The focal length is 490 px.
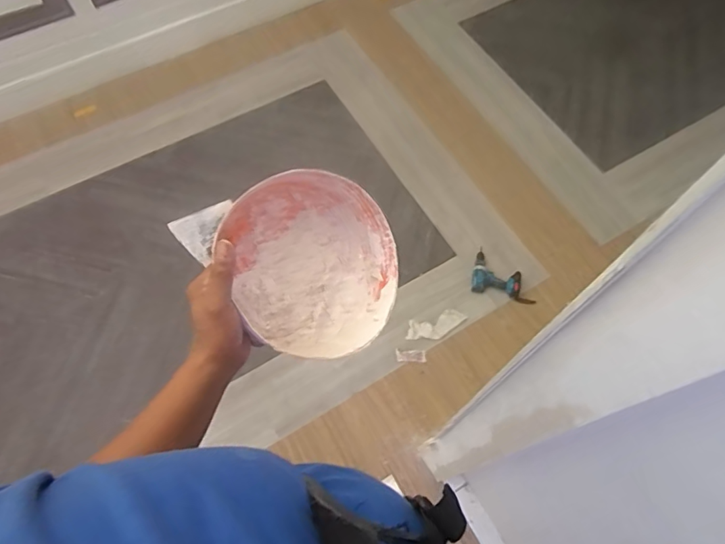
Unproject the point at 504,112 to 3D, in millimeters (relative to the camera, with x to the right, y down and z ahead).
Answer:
(748, -840, 2589)

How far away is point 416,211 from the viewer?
2.305 m

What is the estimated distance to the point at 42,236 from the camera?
214.3cm

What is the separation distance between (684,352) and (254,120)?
7.757ft

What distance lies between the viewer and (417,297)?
7.078 feet

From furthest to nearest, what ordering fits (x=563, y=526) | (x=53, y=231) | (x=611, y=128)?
(x=611, y=128) → (x=53, y=231) → (x=563, y=526)

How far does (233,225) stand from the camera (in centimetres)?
54.2

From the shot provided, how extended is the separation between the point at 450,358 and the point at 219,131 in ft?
5.155

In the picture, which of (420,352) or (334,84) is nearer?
(420,352)

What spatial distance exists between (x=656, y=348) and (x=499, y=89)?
2466 millimetres

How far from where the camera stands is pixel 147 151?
234.7 cm

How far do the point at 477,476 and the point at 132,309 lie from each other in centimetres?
156.8

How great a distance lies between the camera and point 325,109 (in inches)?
98.88

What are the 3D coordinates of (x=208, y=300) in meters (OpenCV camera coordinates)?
(-0.145, 0.026, 0.462)

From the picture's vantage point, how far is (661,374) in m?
0.482

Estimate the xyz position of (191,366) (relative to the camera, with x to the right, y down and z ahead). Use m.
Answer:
(-0.168, 0.093, 0.484)

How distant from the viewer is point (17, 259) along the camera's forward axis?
2.114 meters

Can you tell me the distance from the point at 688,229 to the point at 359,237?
1.174 feet

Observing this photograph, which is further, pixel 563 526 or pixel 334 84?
pixel 334 84

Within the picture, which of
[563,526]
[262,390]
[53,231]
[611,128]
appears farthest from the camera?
[611,128]

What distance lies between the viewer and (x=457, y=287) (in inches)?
84.55

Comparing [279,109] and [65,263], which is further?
[279,109]

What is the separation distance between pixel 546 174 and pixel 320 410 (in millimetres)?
1554
